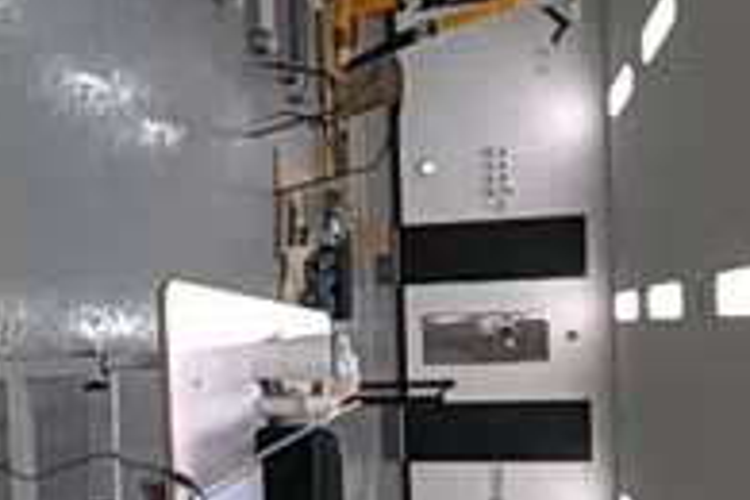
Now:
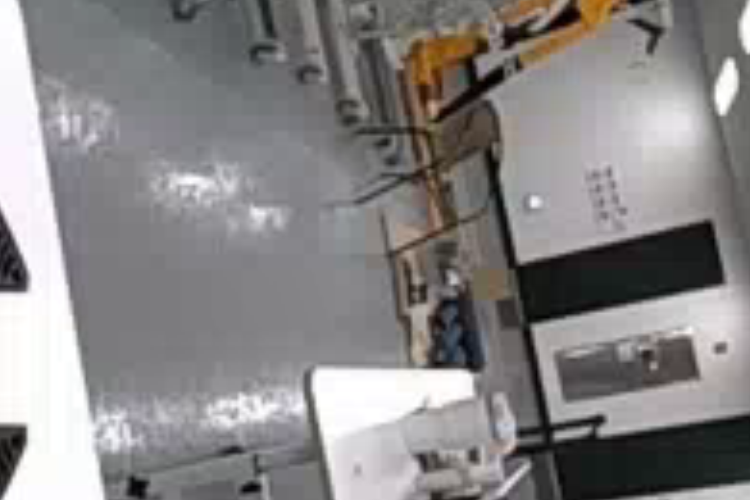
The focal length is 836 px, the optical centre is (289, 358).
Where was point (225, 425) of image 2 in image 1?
[85, 331]
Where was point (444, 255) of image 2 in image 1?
[329, 202]
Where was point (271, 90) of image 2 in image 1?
[183, 3]
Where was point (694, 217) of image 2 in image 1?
[570, 209]
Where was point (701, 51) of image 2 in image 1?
[605, 52]
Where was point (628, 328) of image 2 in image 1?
[493, 304]
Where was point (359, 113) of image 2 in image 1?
[269, 45]
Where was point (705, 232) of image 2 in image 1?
[578, 225]
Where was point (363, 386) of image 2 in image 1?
[218, 306]
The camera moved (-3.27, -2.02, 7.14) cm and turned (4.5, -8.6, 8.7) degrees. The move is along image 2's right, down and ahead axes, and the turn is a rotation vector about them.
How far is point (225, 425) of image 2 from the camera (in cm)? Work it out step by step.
In image 1: (85, 331)
Lens distortion: small
Corrected for the turn = (85, 331) rotated by (-4.5, 8.6, -8.7) degrees = (217, 418)
Parallax in x = 217 - 225 = -8 px, too small to triangulate
Depth by eye ≈ 250.9 cm
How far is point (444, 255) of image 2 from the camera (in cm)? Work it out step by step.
In image 1: (329, 202)
Lens distortion: small
Corrected for the turn = (329, 202) rotated by (-4.5, 8.6, -8.7) degrees = (436, 253)
Parallax in x = 436 - 444 = -8 px, too small to triangulate
Depth by eye ≈ 581.1 cm
